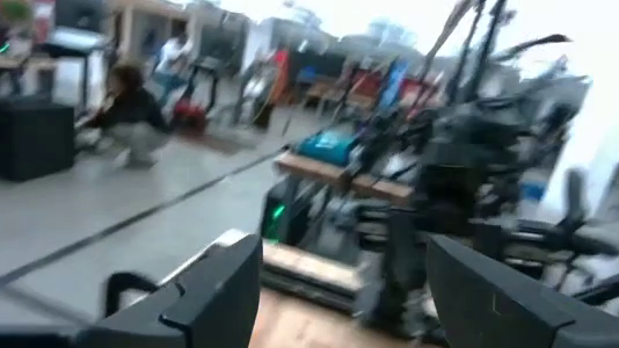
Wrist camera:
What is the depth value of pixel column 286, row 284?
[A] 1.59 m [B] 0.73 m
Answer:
B
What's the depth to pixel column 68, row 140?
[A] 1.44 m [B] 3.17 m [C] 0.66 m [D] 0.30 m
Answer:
B
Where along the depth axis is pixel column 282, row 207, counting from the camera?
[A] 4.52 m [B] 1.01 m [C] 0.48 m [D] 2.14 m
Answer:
D
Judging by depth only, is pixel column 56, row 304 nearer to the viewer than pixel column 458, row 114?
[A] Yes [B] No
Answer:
B
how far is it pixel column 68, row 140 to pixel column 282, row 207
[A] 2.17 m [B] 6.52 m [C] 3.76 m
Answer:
A
